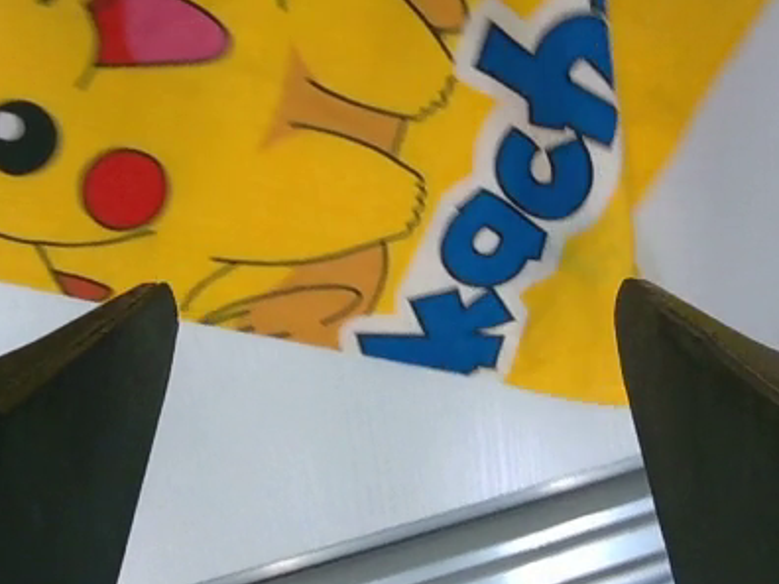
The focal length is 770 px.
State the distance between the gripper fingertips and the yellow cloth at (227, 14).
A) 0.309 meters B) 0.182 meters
B) 0.182 meters
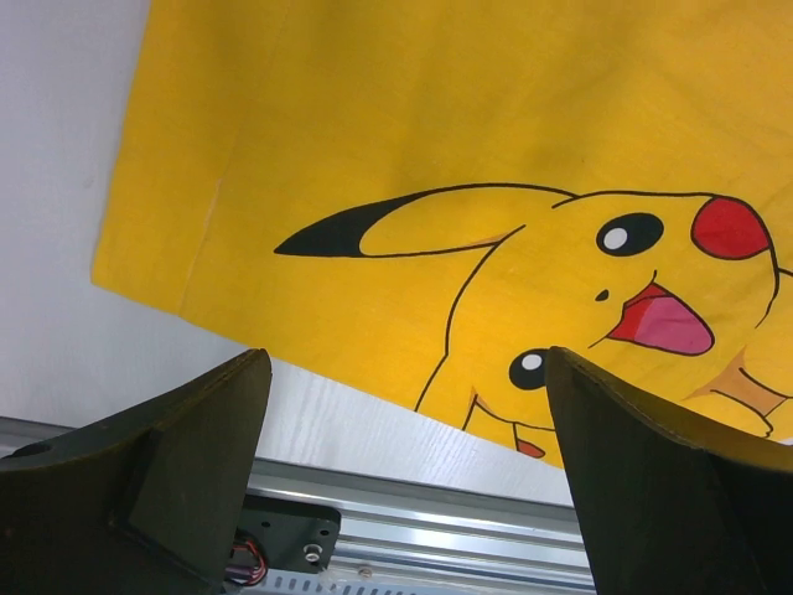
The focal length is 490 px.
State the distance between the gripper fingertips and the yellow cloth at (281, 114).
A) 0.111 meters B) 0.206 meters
A) 0.111 meters
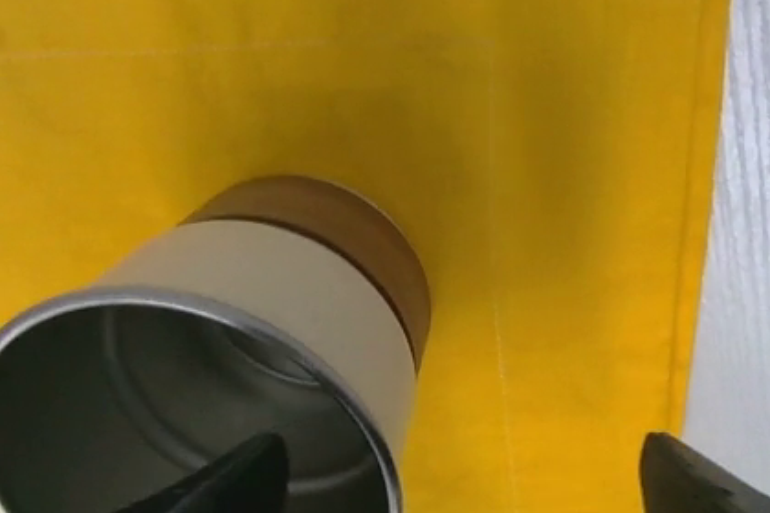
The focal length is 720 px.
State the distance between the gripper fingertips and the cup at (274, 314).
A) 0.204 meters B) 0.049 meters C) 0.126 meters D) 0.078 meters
B) 0.049 meters
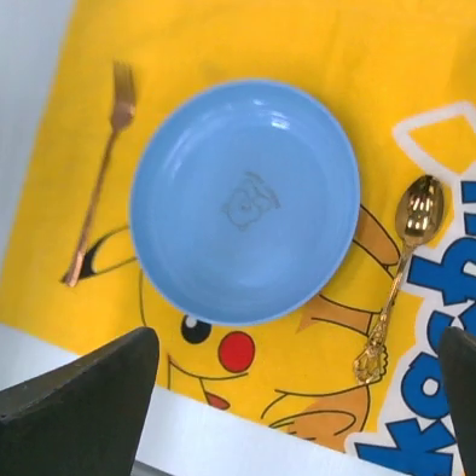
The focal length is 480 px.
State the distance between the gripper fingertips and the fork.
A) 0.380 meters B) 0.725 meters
A) 0.380 meters
